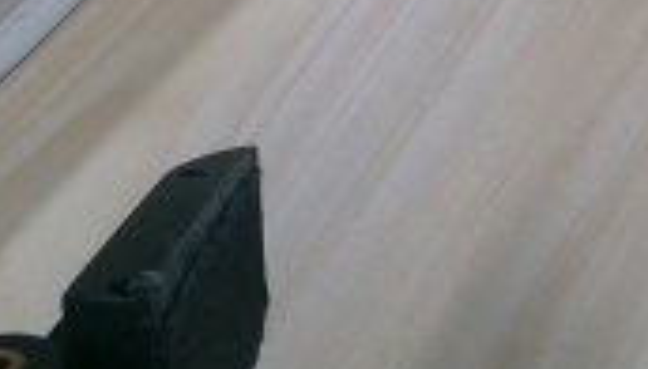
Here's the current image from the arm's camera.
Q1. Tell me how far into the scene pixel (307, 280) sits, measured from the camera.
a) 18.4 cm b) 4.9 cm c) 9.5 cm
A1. a) 18.4 cm

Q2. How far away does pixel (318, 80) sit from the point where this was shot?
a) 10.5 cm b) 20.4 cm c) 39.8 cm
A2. b) 20.4 cm

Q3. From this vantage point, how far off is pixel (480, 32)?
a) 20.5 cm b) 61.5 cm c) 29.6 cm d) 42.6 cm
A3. a) 20.5 cm

